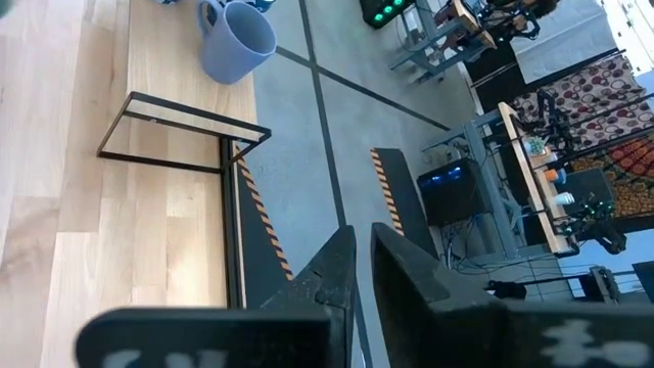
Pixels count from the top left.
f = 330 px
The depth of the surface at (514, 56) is 4.787 m.
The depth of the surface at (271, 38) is 0.508 m.
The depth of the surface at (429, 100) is 3.851 m.
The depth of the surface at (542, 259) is 2.895 m.
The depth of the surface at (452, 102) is 4.358 m.
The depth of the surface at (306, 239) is 1.861 m.
